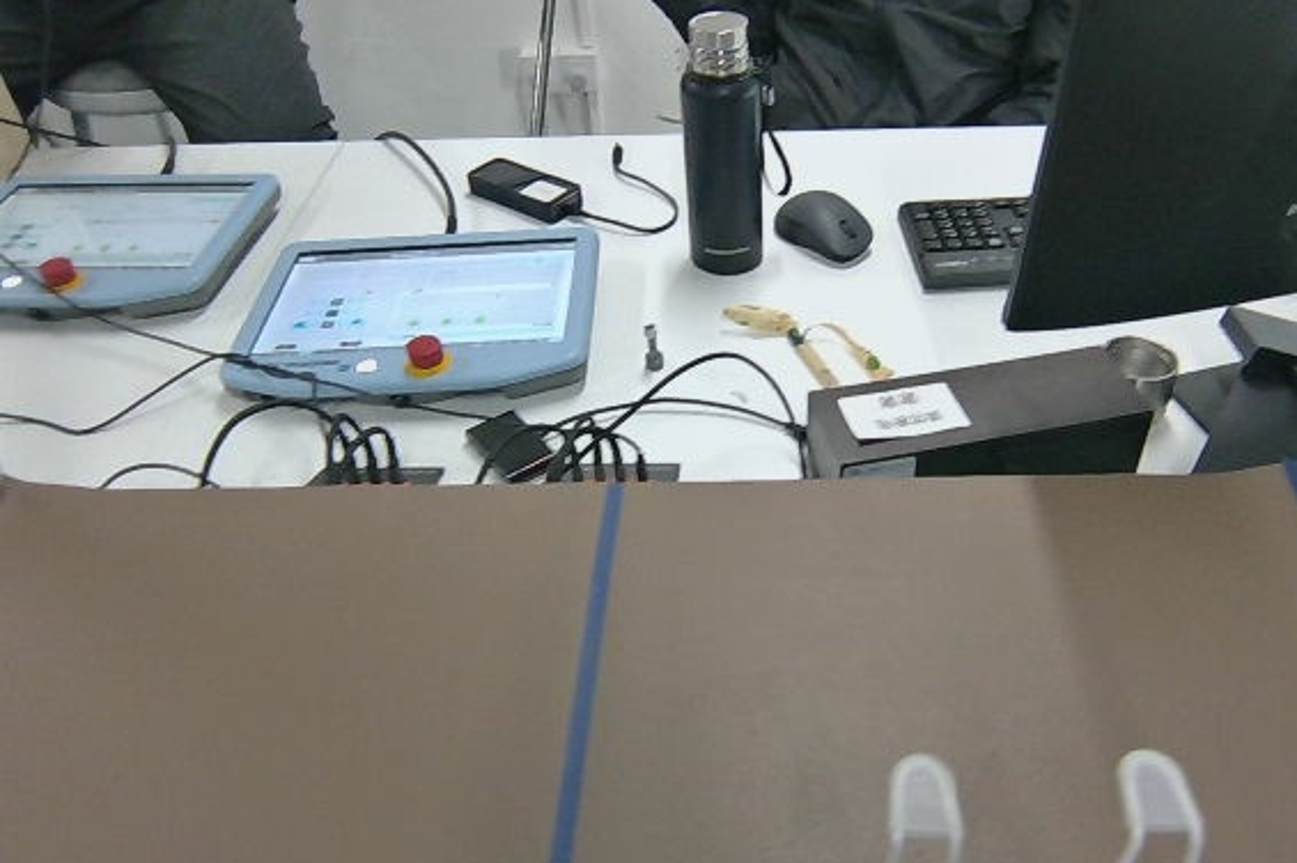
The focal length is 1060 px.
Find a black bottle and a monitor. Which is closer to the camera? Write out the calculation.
Black bottle: at (721, 86), depth ≈ 88.0 cm
Monitor: at (1268, 58), depth ≈ 57.8 cm
Depths: 57.8 < 88.0
Answer: monitor
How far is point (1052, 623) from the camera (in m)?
0.547
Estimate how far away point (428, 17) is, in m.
2.323
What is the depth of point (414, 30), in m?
2.342
